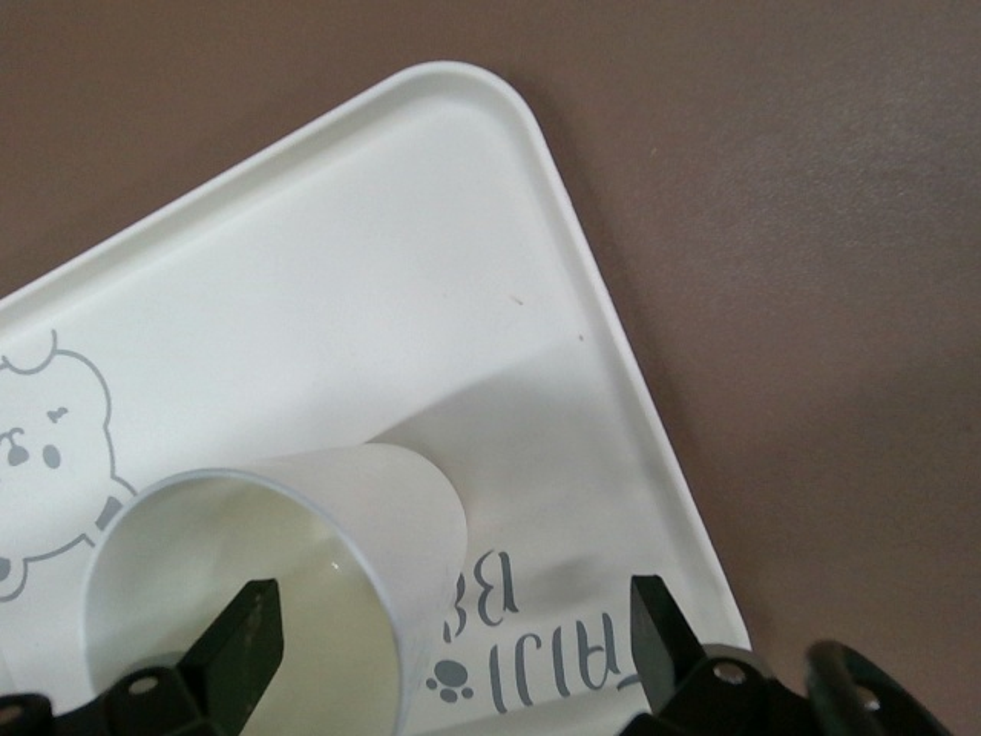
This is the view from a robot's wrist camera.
<question>Give the two-axis move, ignoring depth, that centers the gripper on the tray @ <383, 261>. [metres]</question>
<answer>0.025 m to the left, 0.091 m up</answer>
<question>Project the fingertip-to-tray @ <383, 261> vector onto the approach axis: how long is it? [metres]</question>
<answer>0.041 m</answer>
